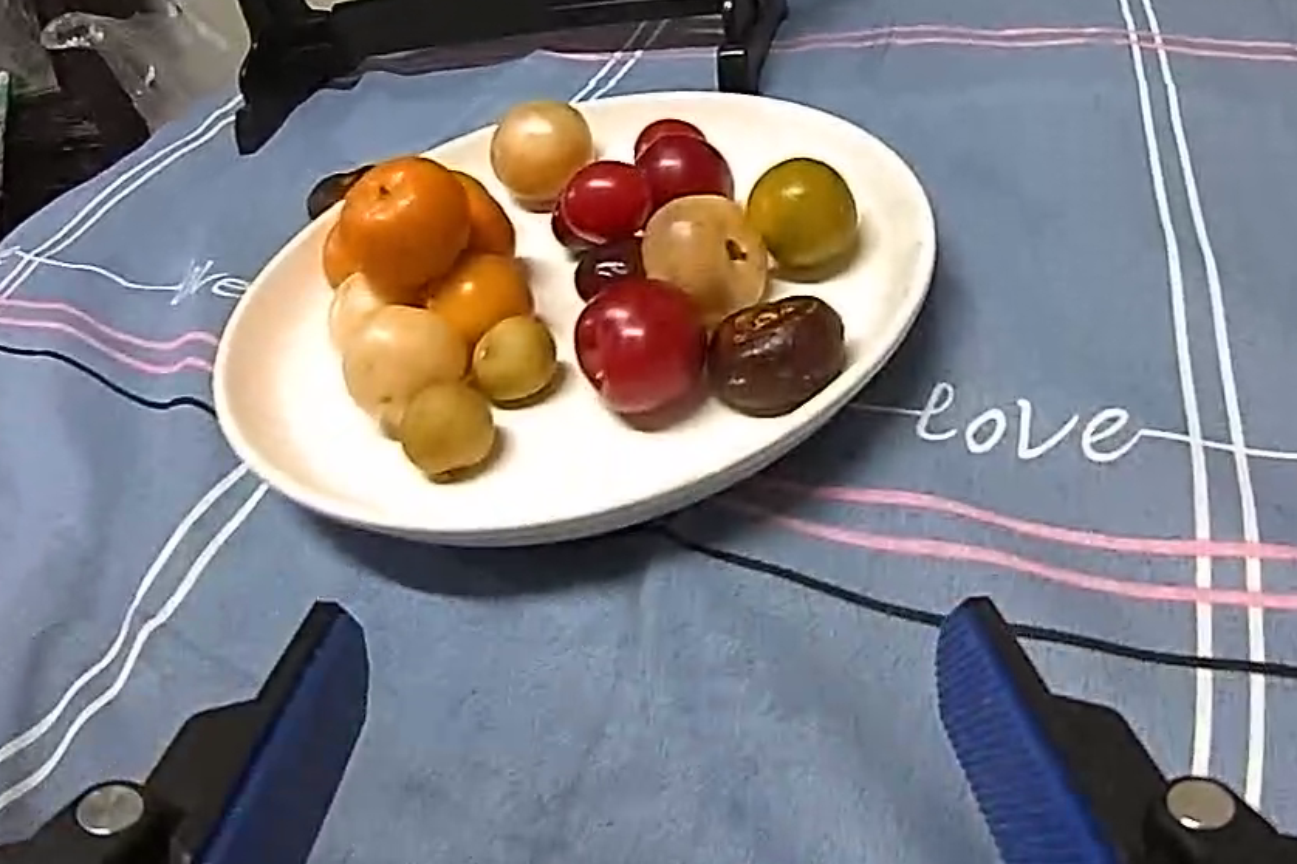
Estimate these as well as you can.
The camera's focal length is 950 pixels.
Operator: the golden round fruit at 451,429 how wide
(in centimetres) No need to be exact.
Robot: Roughly 3 cm
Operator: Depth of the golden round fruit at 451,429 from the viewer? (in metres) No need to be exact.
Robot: Roughly 0.27 m
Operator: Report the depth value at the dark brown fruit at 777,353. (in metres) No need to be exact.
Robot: Roughly 0.27 m
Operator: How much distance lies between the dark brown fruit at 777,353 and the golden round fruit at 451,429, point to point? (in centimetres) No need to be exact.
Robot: Roughly 10 cm
